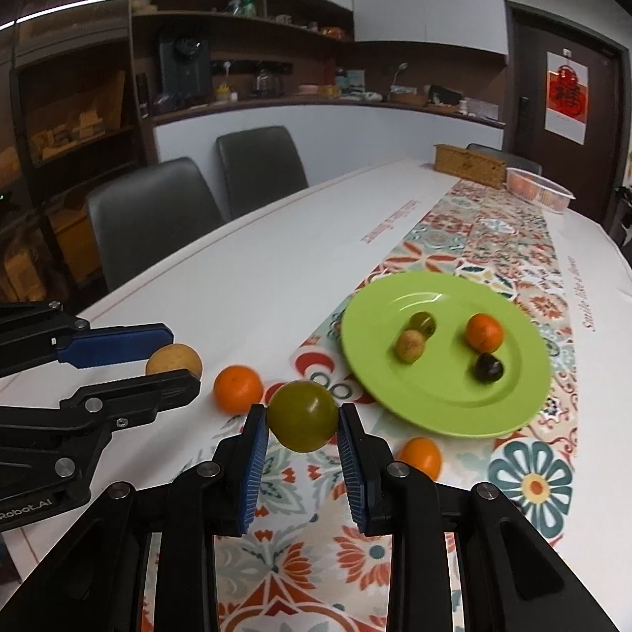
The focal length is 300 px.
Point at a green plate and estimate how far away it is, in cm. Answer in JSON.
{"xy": [436, 392], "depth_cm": 23.4}
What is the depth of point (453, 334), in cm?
28.3
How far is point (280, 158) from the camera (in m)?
1.065
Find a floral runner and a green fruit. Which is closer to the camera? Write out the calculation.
Floral runner: pixel (302, 570), depth ≈ 14.5 cm
Green fruit: pixel (302, 415), depth ≈ 10.4 cm
Compare the depths: 10.4 < 14.5
Answer: green fruit
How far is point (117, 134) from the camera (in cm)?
74.1
